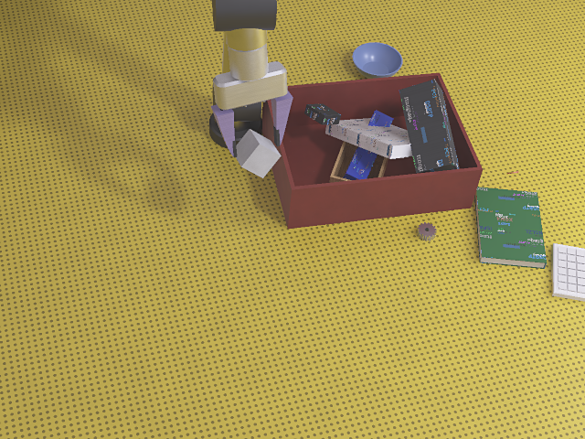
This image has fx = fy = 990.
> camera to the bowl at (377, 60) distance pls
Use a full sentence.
Relative to the camera, the bowl at (377, 60) sits at a depth of 8 feet.
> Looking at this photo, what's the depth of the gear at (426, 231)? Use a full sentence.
From the look of it, the gear at (426, 231) is 7 feet from the camera.
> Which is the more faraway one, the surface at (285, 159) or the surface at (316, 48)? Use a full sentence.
Checking the surface at (285, 159) against the surface at (316, 48), the farther from the camera turns out to be the surface at (316, 48).
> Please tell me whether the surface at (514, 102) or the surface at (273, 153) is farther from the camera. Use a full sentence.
Comparing the surface at (273, 153) and the surface at (514, 102), the more distant object is the surface at (514, 102).
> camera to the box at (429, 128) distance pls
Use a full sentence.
The camera sees the box at (429, 128) at a depth of 7 feet.
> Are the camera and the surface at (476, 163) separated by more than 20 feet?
no
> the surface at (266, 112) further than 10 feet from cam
no
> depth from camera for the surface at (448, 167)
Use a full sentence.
The distance from the camera to the surface at (448, 167) is 7 feet.
